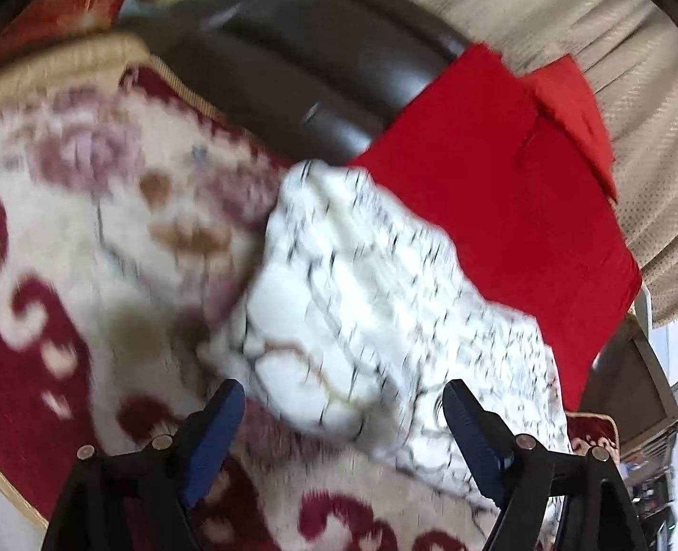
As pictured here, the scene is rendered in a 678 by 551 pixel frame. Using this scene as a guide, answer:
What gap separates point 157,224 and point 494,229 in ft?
1.900

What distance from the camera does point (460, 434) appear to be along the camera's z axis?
0.086 m

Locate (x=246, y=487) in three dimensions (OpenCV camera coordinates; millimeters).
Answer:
(-52, 116, 123)

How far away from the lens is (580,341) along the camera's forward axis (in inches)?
22.69

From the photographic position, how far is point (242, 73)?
448mm

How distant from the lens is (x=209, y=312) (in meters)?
0.174

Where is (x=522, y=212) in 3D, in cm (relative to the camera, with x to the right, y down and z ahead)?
(39.9, -14.8, 53.6)

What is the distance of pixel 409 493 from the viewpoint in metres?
0.174

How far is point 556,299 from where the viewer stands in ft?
1.823

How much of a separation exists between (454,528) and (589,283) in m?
0.713

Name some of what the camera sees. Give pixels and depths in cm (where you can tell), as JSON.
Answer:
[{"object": "white garment", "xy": [366, 310]}, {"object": "folded red cloth", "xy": [509, 206], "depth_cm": 53.5}]

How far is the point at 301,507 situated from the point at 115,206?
9.84 inches

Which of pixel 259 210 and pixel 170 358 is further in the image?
pixel 259 210

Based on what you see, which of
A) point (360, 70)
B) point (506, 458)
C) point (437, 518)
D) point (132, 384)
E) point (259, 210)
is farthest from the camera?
point (360, 70)

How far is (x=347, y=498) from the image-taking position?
14.9 centimetres

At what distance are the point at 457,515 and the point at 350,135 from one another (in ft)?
1.818

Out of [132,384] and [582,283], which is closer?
[132,384]

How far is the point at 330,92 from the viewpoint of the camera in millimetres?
471
